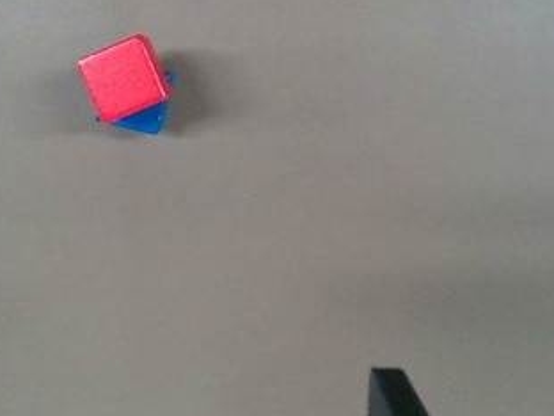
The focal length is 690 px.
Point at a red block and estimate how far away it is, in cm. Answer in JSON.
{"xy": [126, 82], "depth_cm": 49.1}
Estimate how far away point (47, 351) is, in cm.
60.8
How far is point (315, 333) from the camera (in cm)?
60.0
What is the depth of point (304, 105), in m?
0.577
